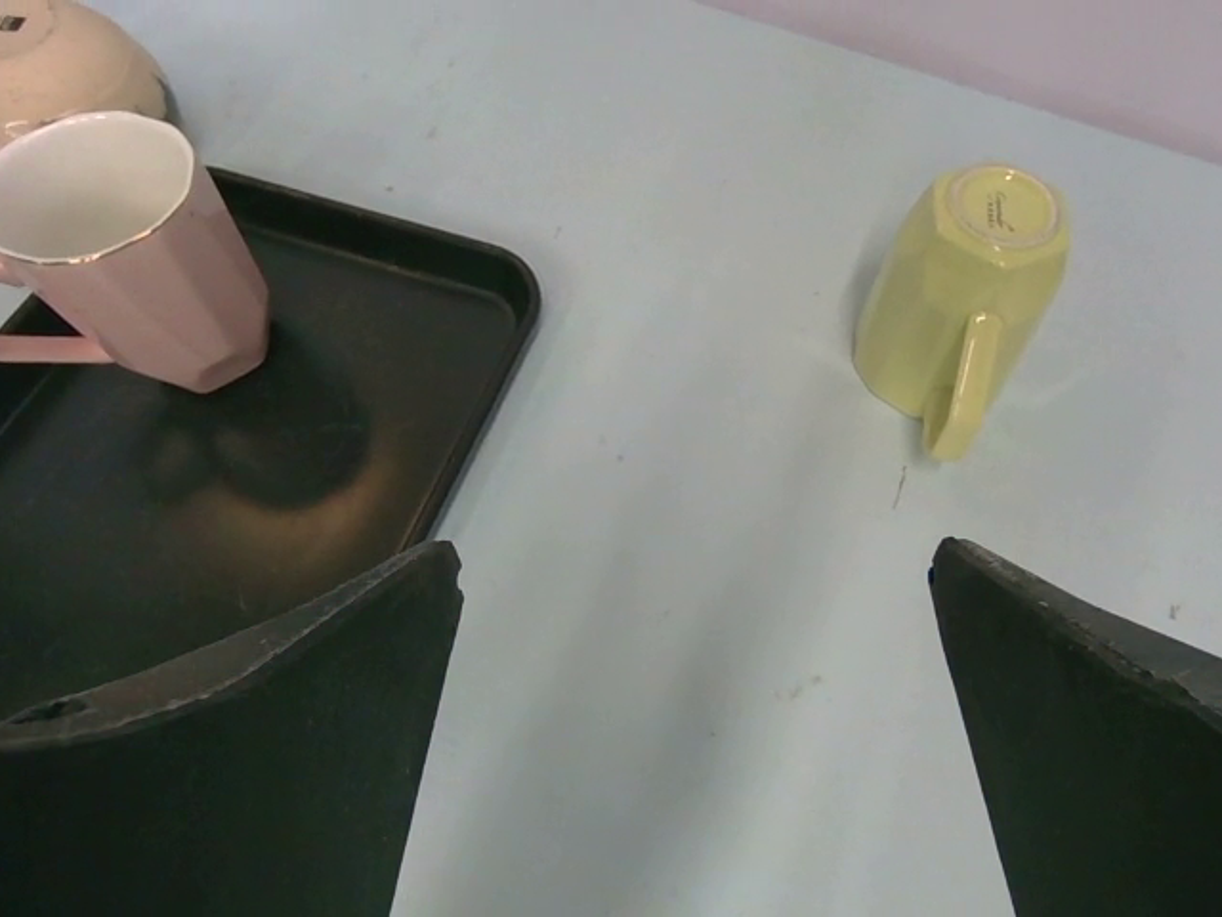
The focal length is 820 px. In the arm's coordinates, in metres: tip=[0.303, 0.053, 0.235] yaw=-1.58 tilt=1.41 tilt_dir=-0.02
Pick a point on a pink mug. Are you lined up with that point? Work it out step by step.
Pink mug: at (46, 214)
Where the gripper would land if lowered straight down: (668, 769)
Error right in the image ≈ -0.264 m
Error up in the image ≈ 0.199 m
Image right, in the arm's axes = (cos(yaw), sin(yaw)) = (cos(-1.58), sin(-1.58)) = (-0.009, -1.000)
Image up, in the arm's axes = (-sin(yaw), cos(yaw)) = (1.000, -0.009)
Move = error right · image right + error up · image up = -0.264 · (-0.009, -1.000) + 0.199 · (1.000, -0.009) = (0.201, 0.262) m
New position = tip + move = (0.303, 0.053) + (0.201, 0.262) = (0.504, 0.315) m
Distance to move = √(0.201² + 0.262²) = 0.330 m
Lined up (within 0.02 m)? 0.330 ≥ 0.02, so no
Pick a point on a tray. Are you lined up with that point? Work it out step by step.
Tray: at (126, 514)
Where the gripper would land if lowered straight down: (668, 769)
Error right in the image ≈ -0.253 m
Error up in the image ≈ 0.108 m
Image right, in the arm's axes = (cos(yaw), sin(yaw)) = (cos(-1.58), sin(-1.58)) = (-0.009, -1.000)
Image up, in the arm's axes = (-sin(yaw), cos(yaw)) = (1.000, -0.009)
Move = error right · image right + error up · image up = -0.253 · (-0.009, -1.000) + 0.108 · (1.000, -0.009) = (0.110, 0.252) m
New position = tip + move = (0.303, 0.053) + (0.110, 0.252) = (0.413, 0.305) m
Distance to move = √(0.110² + 0.252²) = 0.275 m
Lined up (within 0.02 m)? 0.275 ≥ 0.02, so no
